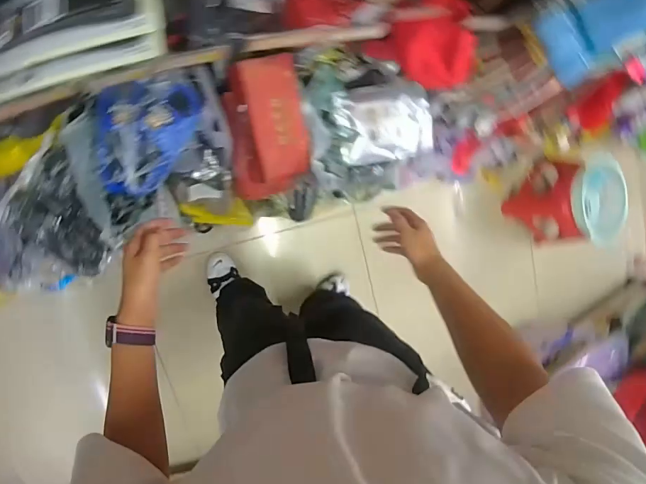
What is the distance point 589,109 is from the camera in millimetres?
1160

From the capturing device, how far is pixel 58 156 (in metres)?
0.884

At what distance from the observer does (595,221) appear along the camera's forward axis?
4.753ft

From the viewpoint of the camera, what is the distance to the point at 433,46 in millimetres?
723

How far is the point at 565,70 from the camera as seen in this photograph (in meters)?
0.660

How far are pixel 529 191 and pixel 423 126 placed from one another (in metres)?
0.941

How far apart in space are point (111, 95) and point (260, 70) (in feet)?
1.102

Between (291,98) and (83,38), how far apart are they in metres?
0.523

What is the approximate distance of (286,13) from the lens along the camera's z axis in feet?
2.149

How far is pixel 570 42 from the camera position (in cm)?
61.0

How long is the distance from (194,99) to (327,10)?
0.377 meters

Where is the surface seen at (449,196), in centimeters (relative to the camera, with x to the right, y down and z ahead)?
(51.1, -17.9, 171.1)

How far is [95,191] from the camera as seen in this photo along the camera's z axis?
2.917 feet

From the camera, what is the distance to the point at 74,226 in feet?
2.994

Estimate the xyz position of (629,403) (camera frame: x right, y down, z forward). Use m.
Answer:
(0.949, 0.530, 1.047)

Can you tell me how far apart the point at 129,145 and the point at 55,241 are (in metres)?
0.315

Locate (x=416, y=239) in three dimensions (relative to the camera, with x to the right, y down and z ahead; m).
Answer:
(0.138, -0.003, 0.631)

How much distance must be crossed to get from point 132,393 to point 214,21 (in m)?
0.669
